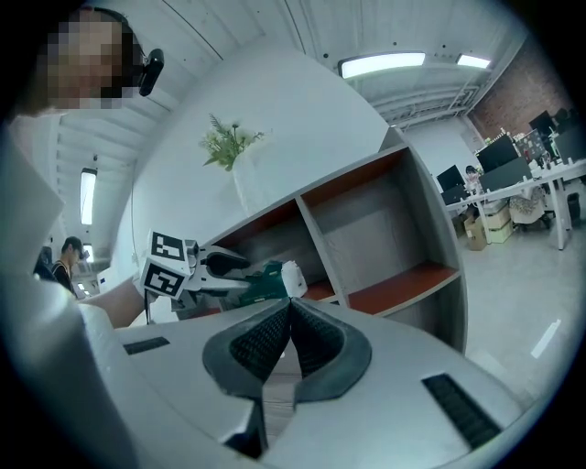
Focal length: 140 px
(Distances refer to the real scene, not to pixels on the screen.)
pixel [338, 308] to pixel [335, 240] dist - 30 cm
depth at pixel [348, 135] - 37 cm
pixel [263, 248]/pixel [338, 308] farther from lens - Pixel [263, 248]
